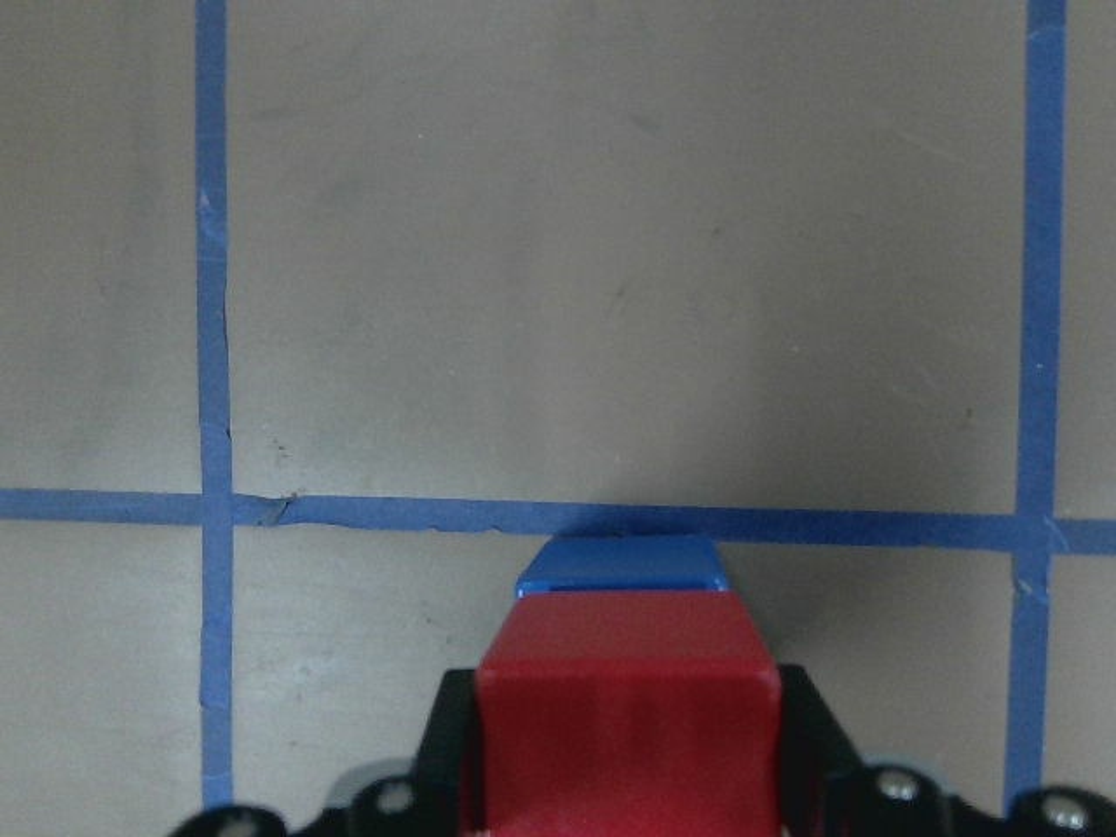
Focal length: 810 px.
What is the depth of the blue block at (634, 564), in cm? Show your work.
Real span ~ 4.7 cm
Edges: (530, 568), (719, 561)
Span in pixels = sqrt((719 - 530)**2 + (568 - 561)**2) = 189 px
Depth = focal length * real span / span in pixels = 810 * 4.7 / 189 = 20.1 cm
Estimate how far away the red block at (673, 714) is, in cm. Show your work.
Real span ~ 4.9 cm
Edges: (482, 714), (778, 714)
Span in pixels = 778 - 482 = 296 px
Depth = focal length * real span / span in pixels = 810 * 4.9 / 296 = 13.4 cm
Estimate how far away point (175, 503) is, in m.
0.253
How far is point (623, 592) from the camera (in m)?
0.180
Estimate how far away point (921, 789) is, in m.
0.108
